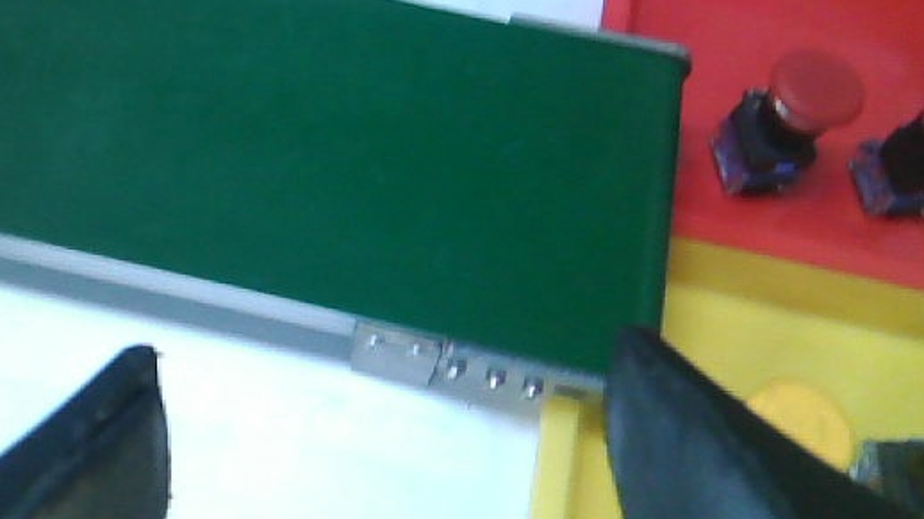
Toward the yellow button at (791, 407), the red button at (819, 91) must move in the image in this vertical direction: down.
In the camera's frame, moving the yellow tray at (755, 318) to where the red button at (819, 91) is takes 1.2 cm right, 9.9 cm up and 3.4 cm back.
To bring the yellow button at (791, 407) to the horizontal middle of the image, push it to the left.
